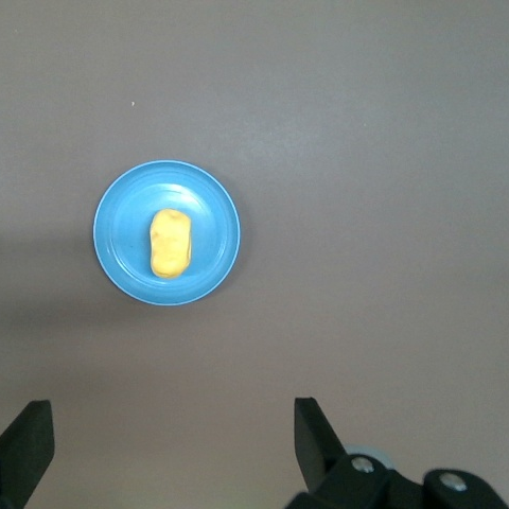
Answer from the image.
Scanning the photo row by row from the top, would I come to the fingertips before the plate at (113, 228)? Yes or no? no
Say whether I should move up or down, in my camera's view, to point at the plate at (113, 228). up
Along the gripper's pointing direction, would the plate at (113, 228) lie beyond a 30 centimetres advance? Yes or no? yes
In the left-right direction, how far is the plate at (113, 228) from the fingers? 10 centimetres left
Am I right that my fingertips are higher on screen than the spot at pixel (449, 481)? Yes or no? yes
